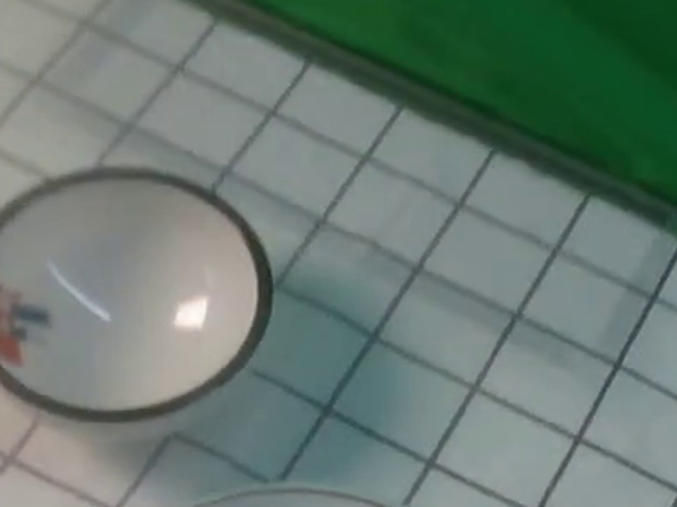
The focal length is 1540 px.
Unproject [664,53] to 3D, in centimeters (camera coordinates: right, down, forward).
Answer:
(14.0, -8.7, 65.9)

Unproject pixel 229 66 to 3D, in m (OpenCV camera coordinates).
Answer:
(-0.048, -0.084, 0.726)

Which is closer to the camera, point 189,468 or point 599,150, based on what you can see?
point 189,468

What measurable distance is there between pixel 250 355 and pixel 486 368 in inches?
4.42

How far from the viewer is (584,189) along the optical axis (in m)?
0.694

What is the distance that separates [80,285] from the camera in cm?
62.4

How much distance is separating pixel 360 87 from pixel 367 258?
0.095m

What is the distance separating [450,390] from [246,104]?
0.558 feet

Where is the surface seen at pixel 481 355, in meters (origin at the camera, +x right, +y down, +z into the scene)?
(0.059, 0.042, 0.643)

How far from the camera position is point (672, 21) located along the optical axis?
64.4 centimetres

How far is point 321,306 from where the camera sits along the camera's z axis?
2.149 ft

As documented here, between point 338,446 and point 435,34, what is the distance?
0.206 meters

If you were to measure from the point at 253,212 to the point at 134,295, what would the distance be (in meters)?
0.078

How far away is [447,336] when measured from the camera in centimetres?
64.8

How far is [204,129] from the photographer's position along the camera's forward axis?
2.312 ft

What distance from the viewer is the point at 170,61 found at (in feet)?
2.381

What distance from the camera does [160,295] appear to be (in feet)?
2.044

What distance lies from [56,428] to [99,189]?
0.100 m

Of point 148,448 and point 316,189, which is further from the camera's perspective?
point 316,189

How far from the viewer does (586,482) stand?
61.0 centimetres
